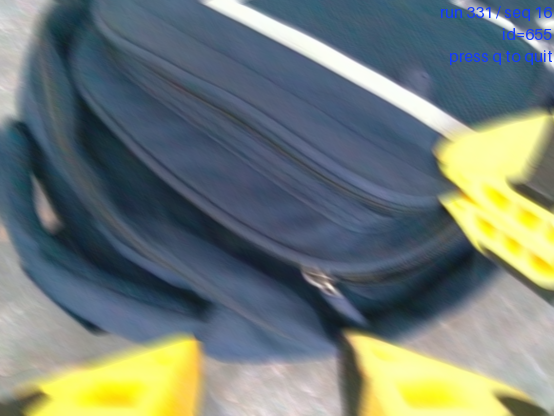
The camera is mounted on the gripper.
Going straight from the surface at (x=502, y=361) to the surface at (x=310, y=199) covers 0.226 meters.
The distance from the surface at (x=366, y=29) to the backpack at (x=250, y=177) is 0.095 meters.
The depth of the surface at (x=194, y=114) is 0.181 meters.
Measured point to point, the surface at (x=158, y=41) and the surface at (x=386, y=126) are 0.112 meters apart.
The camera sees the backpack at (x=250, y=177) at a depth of 0.181 meters.
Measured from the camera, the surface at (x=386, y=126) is 0.164 meters away.
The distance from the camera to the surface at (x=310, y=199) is 0.173 meters.
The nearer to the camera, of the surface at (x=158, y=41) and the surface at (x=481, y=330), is the surface at (x=158, y=41).
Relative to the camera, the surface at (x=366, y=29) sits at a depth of 0.191 meters.
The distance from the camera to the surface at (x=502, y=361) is 0.285 meters.
